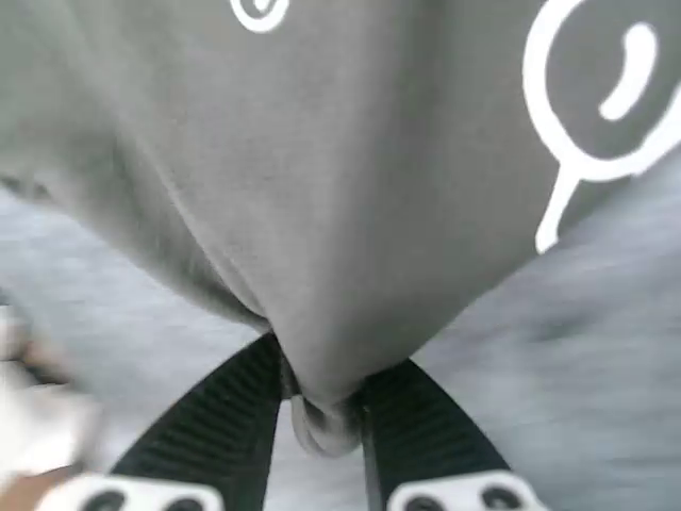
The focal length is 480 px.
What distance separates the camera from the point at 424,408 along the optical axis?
9.9 centimetres

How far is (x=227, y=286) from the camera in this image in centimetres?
14.4

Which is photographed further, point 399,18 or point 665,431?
point 665,431

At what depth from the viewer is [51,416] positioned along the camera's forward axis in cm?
21.8

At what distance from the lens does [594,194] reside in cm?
10.1

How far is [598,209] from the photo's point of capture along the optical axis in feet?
0.338

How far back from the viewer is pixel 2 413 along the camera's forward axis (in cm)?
20.3

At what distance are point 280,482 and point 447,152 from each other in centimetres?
17.4

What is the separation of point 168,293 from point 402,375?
0.318 ft

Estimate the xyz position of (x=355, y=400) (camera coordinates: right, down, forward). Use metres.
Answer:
(0.001, 0.034, 0.114)

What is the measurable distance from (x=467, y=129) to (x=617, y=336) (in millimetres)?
68

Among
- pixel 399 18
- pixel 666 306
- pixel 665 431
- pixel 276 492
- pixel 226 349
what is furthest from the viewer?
pixel 276 492

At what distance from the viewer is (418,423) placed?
9.5 cm

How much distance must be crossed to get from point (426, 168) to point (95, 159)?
0.331ft

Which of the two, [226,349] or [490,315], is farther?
[226,349]

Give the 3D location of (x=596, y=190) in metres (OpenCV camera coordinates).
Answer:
(0.051, -0.014, 0.100)

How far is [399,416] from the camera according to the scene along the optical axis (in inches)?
3.81

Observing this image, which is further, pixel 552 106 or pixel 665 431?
pixel 665 431

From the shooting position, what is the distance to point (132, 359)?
199 millimetres

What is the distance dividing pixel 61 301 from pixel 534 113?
0.614ft

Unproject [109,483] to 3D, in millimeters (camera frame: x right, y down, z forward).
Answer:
(-37, 34, 73)

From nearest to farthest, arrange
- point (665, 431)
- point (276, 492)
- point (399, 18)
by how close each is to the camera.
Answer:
point (399, 18), point (665, 431), point (276, 492)

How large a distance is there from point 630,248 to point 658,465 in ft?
0.252
